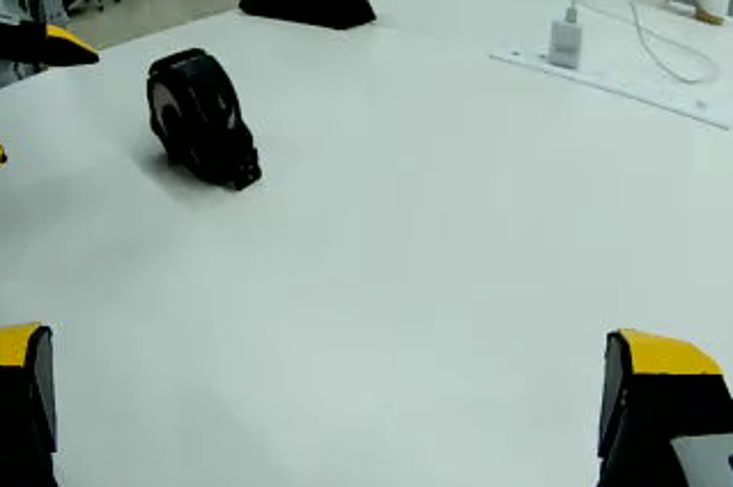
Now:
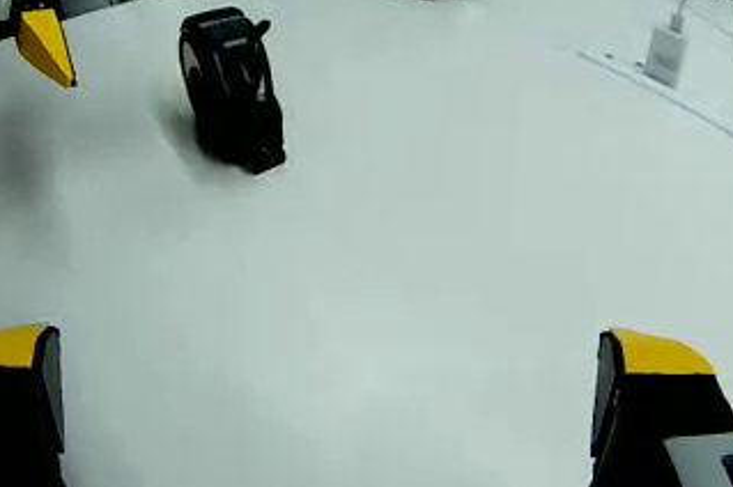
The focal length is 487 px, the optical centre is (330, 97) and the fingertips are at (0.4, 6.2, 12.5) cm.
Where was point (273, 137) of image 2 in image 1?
[248, 157]
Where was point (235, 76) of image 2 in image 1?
[212, 106]
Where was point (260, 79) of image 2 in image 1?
[231, 106]
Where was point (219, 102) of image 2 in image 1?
[194, 132]
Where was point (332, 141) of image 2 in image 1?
[291, 163]
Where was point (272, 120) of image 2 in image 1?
[244, 142]
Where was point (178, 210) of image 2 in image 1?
[165, 235]
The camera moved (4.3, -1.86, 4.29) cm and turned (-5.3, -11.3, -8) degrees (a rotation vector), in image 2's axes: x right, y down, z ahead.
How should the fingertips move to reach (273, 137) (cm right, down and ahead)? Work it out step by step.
Same point in image 1: (248, 157)
Lens distortion: small
Without the rotation = (248, 157) rotated by (5.3, 11.3, 8) degrees = (341, 106)
Parallax in x = 341 - 273 = 68 px
Pixels from centre = 341 - 330 = 11 px
Depth = (focal length * move right - pixels from centre * move ahead) / parallax = (487 * 4.3 - 11 * 4.29) / 68 = (2094.1 - 47.19) / 68 = 2046.91 / 68 = 30.1 cm
Right of the camera = (x - centre x) * depth / focal length = (273 - 330) * 30.1 / 487 = -3.5 cm
Down from the camera = (y - centre y) * depth / focal length = (137 - 97) * 30.1 / 487 = 2.5 cm
Offset = (right, down, depth) - fingertips = (-3.5, 2.5, 30.1) - (0.4, 6.2, 12.5) = (-3.9, -3.7, 17.6) cm
Between the fingers? no
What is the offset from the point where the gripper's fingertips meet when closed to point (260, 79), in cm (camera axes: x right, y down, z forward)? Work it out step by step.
Same point in image 1: (231, 106)
Lens distortion: small
Without the rotation = (231, 106) rotated by (5.3, 11.3, 8) degrees = (331, 54)
Parallax in x = 331 - 260 = 71 px
Pixels from centre = 331 - 330 = 1 px
Depth = (focal length * move right - pixels from centre * move ahead) / parallax = (487 * 4.3 - 1 * 4.29) / 71 = (2094.1 - 4.29) / 71 = 2089.81 / 71 = 29.4 cm
Right of the camera = (x - centre x) * depth / focal length = (260 - 330) * 29.4 / 487 = -4.2 cm
Down from the camera = (y - centre y) * depth / focal length = (79 - 97) * 29.4 / 487 = -1.1 cm
Offset = (right, down, depth) - fingertips = (-4.2, -1.1, 29.4) - (0.4, 6.2, 12.5) = (-4.6, -7.3, 16.9) cm
Between the fingers? no
